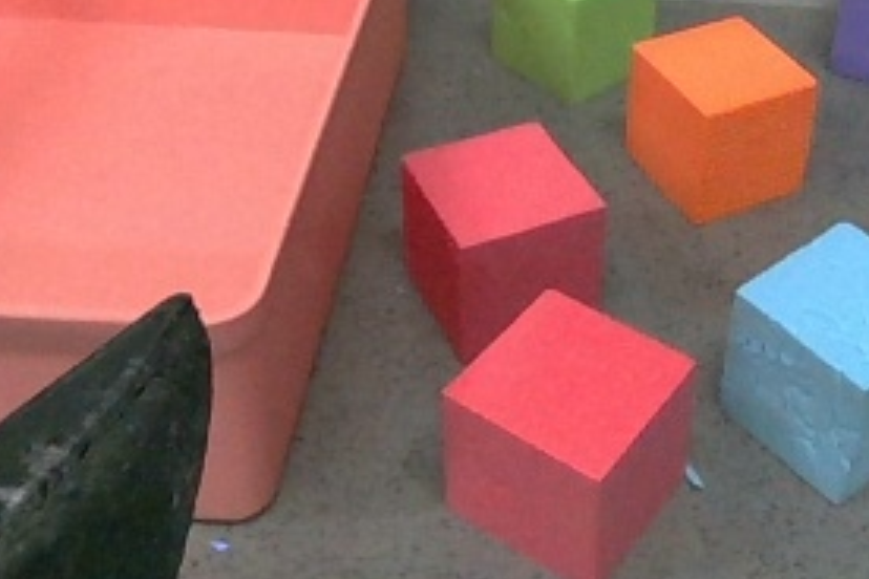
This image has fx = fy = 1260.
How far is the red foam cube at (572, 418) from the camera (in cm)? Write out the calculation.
Actual span ≈ 8.0 cm
Endpoints: (501, 539), (628, 325)
Apparent span = √((628 − 501)² + (539 − 325)²) = 249 px
Depth = focal length × actual span / apparent span = 1260 × 8.0 / 249 = 40.5 cm
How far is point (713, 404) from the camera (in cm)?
46.9
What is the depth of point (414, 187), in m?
0.478
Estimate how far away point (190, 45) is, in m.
0.655
